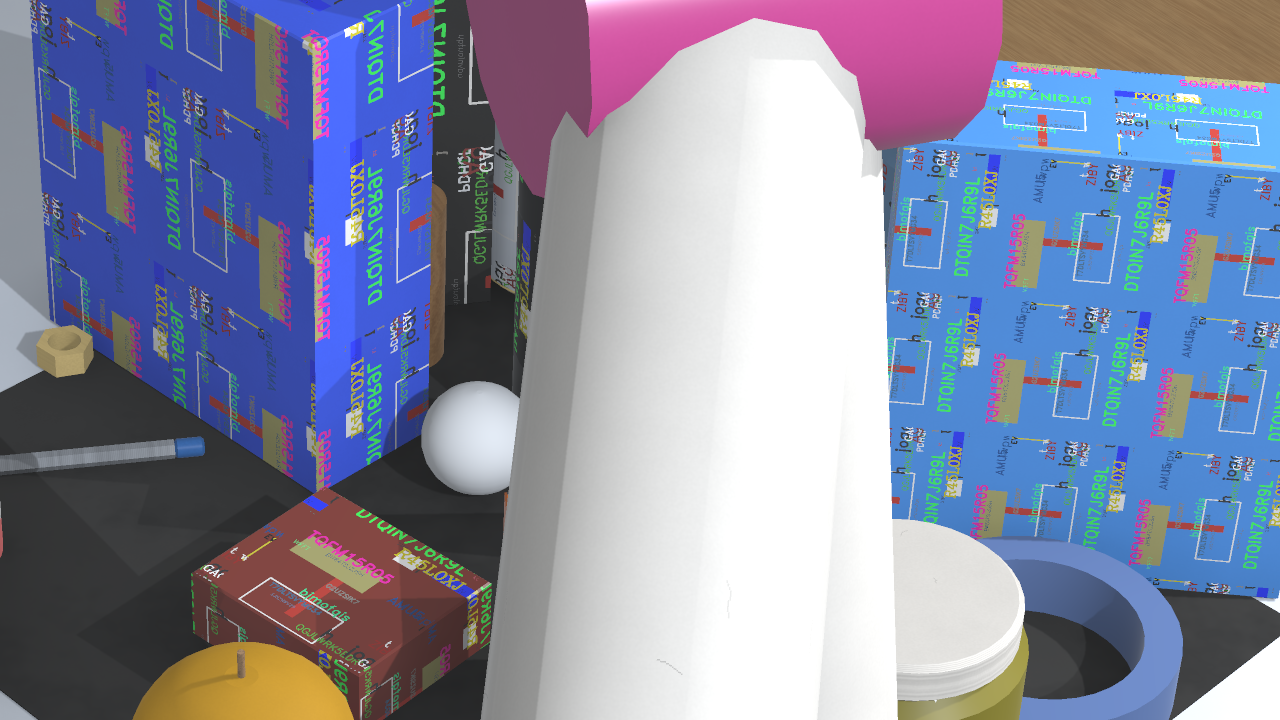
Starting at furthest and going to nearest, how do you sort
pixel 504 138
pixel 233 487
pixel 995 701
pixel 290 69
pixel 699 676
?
pixel 233 487
pixel 290 69
pixel 995 701
pixel 504 138
pixel 699 676

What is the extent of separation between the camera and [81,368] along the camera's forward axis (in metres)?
1.35

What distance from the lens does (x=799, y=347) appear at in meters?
0.76

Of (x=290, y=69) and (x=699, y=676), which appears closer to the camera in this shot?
(x=699, y=676)

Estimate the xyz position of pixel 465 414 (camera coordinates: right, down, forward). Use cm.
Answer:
(-6.4, 2.0, 127.2)

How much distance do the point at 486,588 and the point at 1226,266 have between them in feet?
0.92

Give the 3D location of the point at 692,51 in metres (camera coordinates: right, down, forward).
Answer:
(0.012, -0.070, 0.782)

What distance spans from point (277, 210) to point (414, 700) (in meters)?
0.18

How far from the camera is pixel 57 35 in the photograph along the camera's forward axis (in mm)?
1286

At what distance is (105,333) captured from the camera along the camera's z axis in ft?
4.43

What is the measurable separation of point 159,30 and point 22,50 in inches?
12.71

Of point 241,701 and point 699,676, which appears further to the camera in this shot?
point 241,701

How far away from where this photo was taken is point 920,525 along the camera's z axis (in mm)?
1102

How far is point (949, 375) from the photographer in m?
1.22

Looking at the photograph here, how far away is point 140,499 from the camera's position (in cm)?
128.6

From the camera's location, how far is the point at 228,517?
1.28 meters

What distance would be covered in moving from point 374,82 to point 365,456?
6.46 inches
